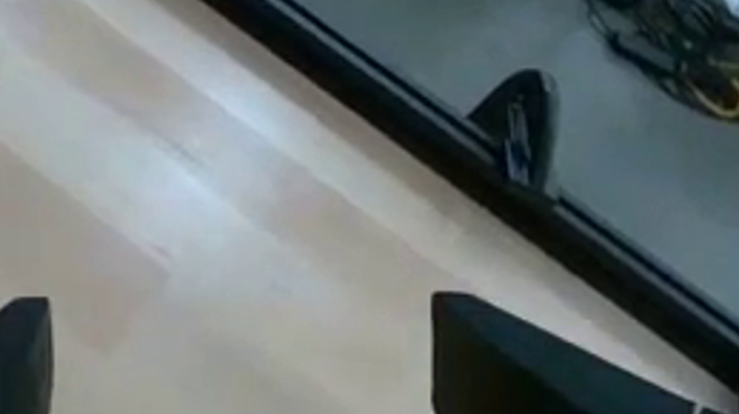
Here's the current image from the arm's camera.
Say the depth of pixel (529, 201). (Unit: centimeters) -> Approximately 41.2 cm
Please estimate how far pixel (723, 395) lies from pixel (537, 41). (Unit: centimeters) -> Approximately 228.3 cm
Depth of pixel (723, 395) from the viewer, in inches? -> Approximately 17.0 in
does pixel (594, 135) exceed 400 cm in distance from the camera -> No
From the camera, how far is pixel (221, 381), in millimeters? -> Approximately 288 mm
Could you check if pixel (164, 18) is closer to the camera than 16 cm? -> No
